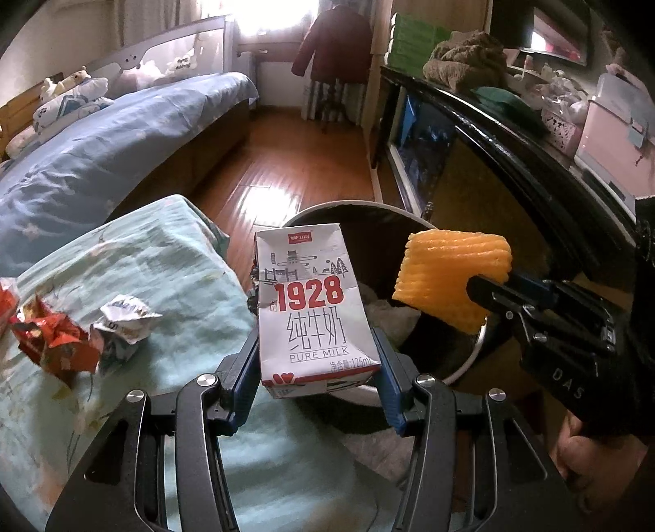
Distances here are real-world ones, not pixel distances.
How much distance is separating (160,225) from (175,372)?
173 mm

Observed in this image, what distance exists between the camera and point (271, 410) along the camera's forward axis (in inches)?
5.91

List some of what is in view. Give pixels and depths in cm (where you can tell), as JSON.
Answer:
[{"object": "red crumpled wrapper", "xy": [53, 343]}, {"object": "foam net", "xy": [450, 278]}, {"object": "round black-lined trash bin", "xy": [437, 351], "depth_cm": 21.6}, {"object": "white milk carton", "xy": [313, 304], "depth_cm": 10.9}, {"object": "mint floral cloth", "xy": [176, 266], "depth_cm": 21.7}, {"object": "dark cluttered counter", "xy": [512, 155], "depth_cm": 21.8}]

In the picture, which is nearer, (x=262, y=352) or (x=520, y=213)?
(x=262, y=352)

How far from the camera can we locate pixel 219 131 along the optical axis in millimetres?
1099

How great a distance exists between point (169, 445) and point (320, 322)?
0.480 ft

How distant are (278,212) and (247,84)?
938mm

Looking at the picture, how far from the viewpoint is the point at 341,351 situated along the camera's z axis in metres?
0.10

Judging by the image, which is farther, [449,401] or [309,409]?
[309,409]

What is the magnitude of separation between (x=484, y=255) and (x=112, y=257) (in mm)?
343

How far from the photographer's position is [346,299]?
11.1 centimetres

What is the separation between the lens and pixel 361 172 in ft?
4.52

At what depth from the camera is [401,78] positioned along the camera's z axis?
0.68 m

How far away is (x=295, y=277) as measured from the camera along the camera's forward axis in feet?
0.39

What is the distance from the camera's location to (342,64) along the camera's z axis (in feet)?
4.56

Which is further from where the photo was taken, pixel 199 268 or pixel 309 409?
pixel 199 268

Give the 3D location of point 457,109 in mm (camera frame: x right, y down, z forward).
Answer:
(260, -293, 340)

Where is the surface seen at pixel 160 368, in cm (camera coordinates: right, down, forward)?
(-11.8, 7.6, 15.6)
